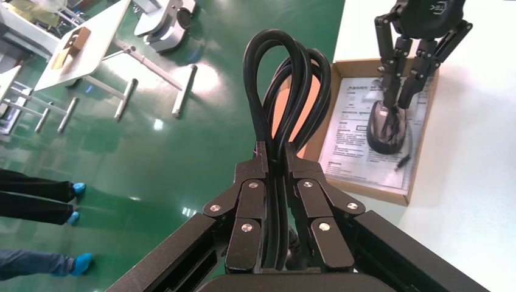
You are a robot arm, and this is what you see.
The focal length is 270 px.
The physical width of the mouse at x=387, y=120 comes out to 0.059 m.
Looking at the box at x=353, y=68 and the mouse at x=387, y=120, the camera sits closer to the mouse.
